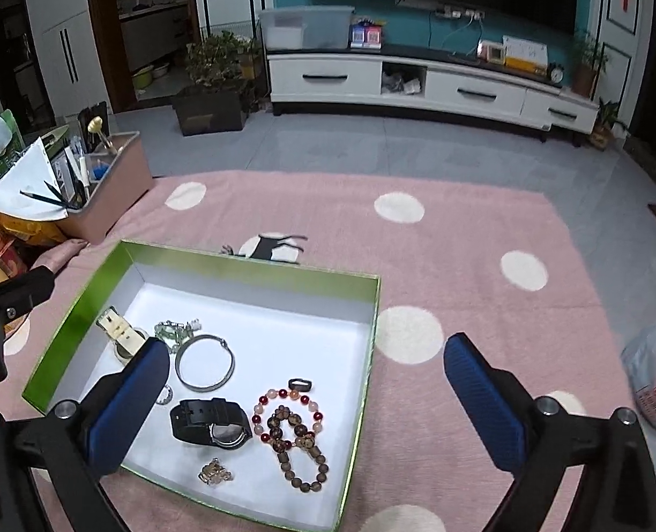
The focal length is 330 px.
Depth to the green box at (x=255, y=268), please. 29.4 cm.
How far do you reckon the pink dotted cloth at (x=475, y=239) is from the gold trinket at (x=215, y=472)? 40.0 cm.
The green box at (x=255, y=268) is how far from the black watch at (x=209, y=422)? 14.3 cm.
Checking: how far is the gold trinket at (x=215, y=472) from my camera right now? 21.4 cm.
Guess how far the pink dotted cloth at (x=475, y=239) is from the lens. 41.2 cm.
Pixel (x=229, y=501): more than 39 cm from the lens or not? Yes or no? No.
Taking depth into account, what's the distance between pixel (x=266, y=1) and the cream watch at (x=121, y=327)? 198.6 cm.
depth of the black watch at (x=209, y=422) 20.1 cm.
